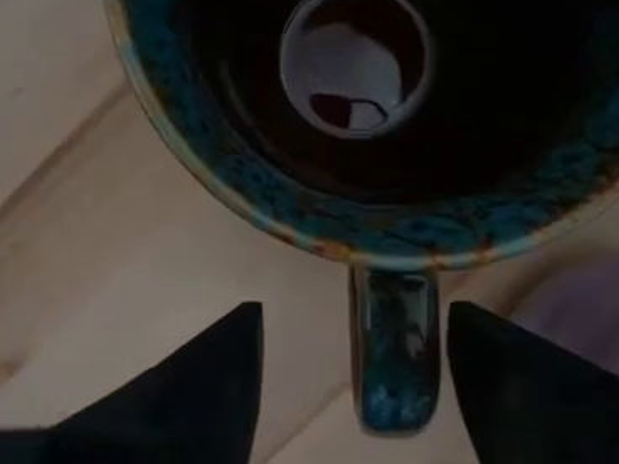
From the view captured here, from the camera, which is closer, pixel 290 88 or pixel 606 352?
pixel 606 352

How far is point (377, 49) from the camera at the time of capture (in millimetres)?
191

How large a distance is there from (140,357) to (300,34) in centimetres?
13.3

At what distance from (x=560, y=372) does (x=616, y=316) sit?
9.5 centimetres

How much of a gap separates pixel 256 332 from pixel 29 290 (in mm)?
142

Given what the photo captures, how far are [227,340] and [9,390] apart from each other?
166 mm

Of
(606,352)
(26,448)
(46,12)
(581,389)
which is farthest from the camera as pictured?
(46,12)

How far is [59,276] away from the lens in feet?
0.662

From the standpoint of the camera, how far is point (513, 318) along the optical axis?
0.190 meters

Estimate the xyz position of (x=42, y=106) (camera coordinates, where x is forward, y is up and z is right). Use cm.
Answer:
(19.2, 4.4, -9.4)

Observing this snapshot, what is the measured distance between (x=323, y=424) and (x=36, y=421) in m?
0.112

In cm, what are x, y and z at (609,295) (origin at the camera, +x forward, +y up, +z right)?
(16.5, -1.9, 9.2)

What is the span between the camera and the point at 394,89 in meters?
0.194

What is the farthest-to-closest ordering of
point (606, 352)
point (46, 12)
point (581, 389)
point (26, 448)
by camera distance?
point (46, 12)
point (606, 352)
point (581, 389)
point (26, 448)

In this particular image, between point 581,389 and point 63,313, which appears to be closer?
point 581,389

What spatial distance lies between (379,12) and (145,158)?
0.319 feet

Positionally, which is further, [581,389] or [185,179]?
[185,179]

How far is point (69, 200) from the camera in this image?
0.649ft

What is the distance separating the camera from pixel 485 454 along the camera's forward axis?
88 mm

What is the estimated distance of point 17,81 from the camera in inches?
7.49

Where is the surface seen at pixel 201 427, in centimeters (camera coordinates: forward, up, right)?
(6.5, -2.3, -1.3)

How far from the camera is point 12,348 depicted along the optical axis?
0.205m

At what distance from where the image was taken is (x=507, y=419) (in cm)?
8.0
